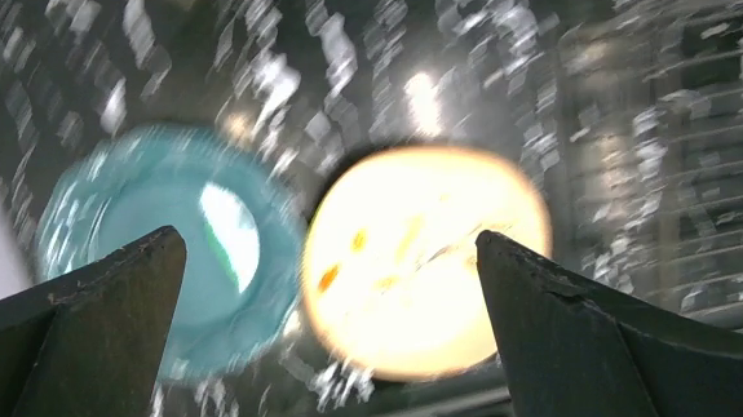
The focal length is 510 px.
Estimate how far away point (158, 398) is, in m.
0.44
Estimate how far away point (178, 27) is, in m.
0.38
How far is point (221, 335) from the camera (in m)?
0.42
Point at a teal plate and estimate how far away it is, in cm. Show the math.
Location: (160, 176)
Edges: (84, 162), (280, 330)
Size in the image = √((280 − 84)² + (330 − 162)²) = 258 px
True size ≈ 20.0 cm
Depth = focal length × true size ÷ size in the image = 510 × 20.0 ÷ 258 = 39.5 cm
